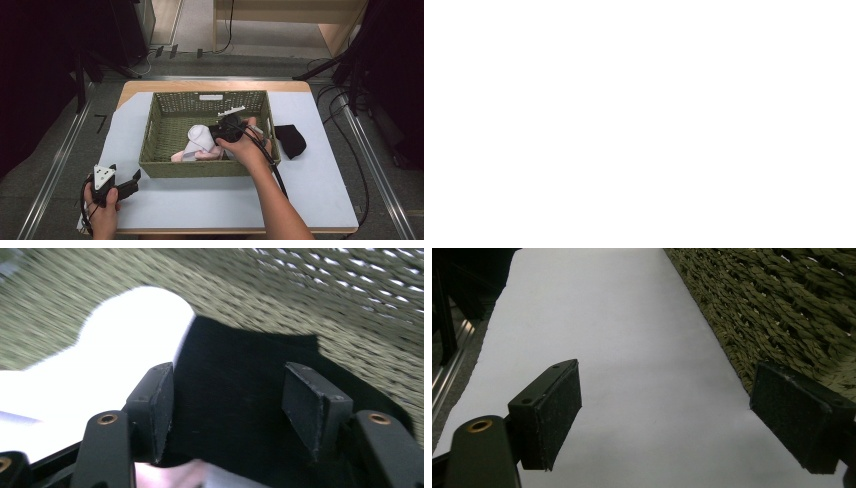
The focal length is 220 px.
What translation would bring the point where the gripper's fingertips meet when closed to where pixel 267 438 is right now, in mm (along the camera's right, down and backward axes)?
(21, 30, -5)

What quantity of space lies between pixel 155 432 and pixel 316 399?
0.058 metres

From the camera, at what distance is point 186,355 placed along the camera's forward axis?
0.150 metres

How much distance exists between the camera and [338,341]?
0.156 meters

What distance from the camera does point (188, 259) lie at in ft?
0.610

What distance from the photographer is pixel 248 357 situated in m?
0.148

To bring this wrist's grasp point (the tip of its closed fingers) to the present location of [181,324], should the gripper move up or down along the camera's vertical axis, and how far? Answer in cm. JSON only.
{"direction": "up", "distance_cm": 4.1}

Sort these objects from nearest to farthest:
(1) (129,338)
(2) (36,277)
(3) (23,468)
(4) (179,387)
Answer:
1. (3) (23,468)
2. (4) (179,387)
3. (1) (129,338)
4. (2) (36,277)

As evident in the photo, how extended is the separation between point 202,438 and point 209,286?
0.392ft

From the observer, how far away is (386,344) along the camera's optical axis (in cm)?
15.3

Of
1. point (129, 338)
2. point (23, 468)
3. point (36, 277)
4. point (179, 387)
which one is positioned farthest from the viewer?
point (36, 277)

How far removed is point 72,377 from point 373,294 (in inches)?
8.60

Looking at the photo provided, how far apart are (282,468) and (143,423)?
0.075 m

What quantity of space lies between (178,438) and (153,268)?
14.5cm

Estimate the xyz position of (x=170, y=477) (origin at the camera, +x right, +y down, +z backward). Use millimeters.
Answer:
(-19, 52, -103)

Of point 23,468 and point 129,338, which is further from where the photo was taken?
point 129,338

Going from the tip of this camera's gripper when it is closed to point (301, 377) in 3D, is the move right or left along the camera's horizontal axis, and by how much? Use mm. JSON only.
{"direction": "right", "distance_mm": 28}

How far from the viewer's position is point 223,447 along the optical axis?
0.115 m

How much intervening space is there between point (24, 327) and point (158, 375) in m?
0.150

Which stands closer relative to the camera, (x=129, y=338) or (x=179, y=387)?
(x=179, y=387)

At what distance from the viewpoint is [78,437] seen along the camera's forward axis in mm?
129

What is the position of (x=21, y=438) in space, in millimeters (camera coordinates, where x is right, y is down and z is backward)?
(-118, 44, -134)

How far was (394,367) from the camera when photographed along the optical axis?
0.148 metres

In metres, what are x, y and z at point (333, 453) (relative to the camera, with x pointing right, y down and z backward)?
(0.043, 0.030, -0.076)

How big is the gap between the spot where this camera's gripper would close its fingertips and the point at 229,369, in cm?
3.4

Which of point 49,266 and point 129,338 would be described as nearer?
point 129,338

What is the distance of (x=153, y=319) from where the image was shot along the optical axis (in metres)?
0.164
